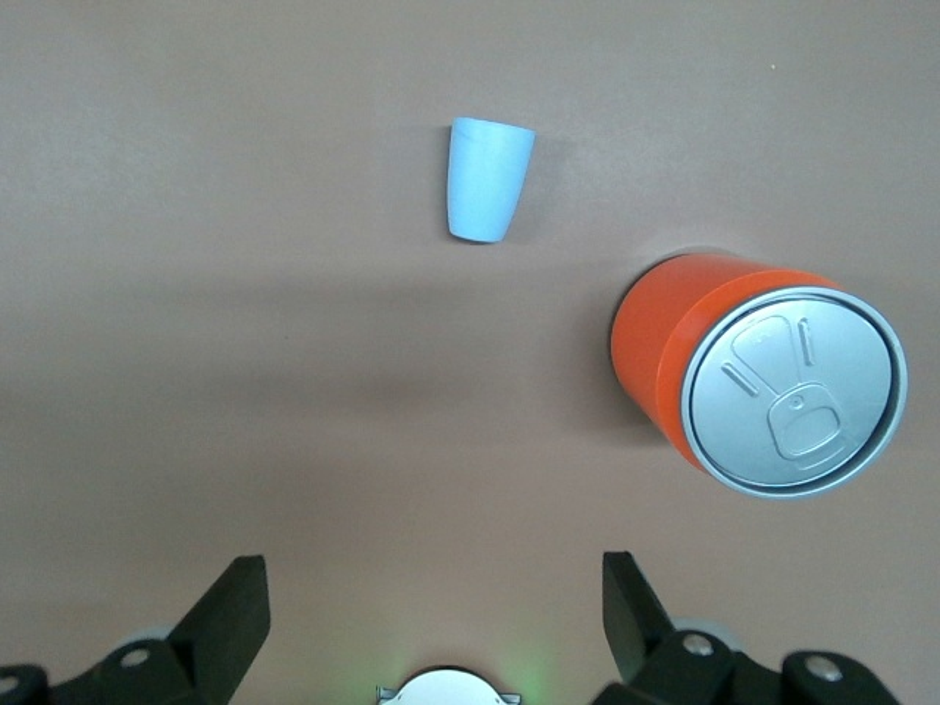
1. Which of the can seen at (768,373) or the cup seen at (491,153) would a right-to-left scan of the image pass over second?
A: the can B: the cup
B
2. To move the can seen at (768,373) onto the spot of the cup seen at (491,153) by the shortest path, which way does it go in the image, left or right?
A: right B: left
B
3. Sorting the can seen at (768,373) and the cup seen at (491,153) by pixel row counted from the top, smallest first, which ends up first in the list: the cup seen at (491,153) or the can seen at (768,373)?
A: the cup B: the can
A
